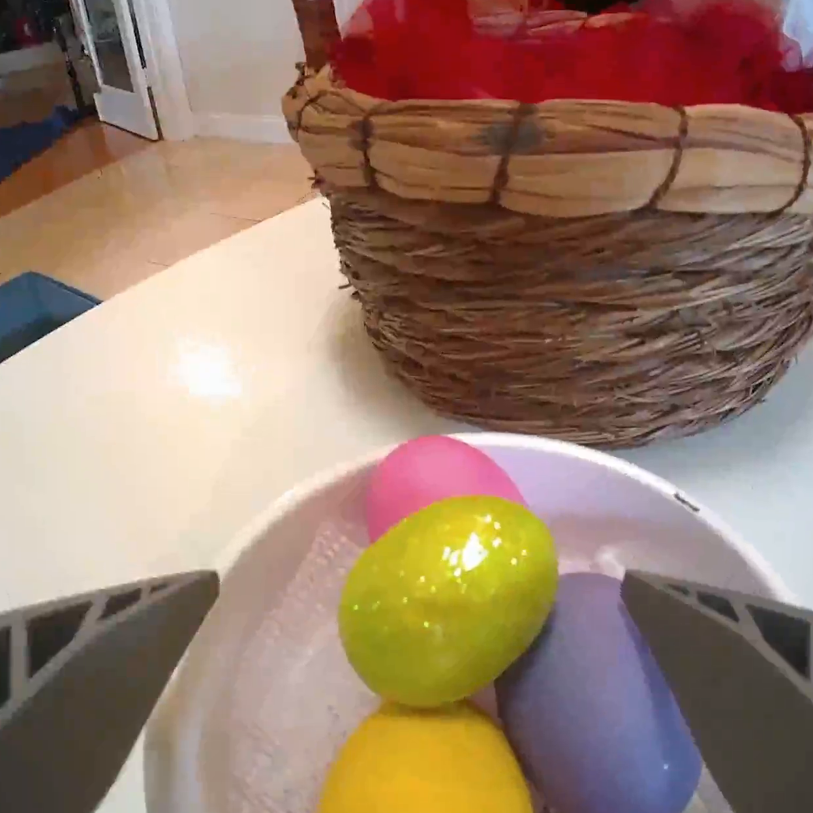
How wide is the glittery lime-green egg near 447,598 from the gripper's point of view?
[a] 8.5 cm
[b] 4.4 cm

[b] 4.4 cm

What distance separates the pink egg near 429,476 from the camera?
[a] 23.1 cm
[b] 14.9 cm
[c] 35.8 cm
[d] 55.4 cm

[b] 14.9 cm

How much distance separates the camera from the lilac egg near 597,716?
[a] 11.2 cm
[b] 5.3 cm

[a] 11.2 cm

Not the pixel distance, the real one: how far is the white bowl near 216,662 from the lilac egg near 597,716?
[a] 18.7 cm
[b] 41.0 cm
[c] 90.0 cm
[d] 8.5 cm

[d] 8.5 cm

